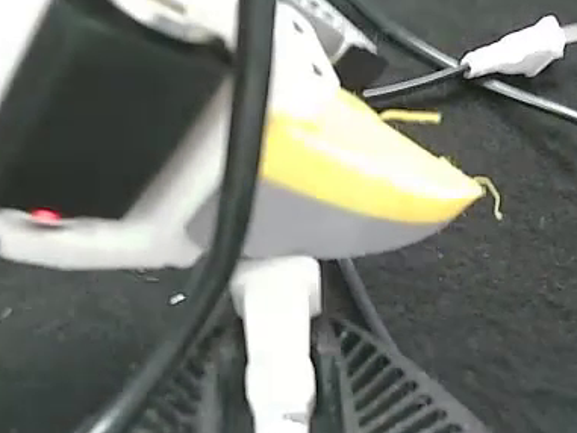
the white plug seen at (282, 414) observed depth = 0.11 meters
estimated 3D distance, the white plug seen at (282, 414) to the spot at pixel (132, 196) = 0.05 meters
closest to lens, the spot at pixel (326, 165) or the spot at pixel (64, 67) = the spot at pixel (64, 67)
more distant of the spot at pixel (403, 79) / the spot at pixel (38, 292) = the spot at pixel (403, 79)
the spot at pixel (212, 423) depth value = 0.10 meters
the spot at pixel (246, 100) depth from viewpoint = 0.08 meters
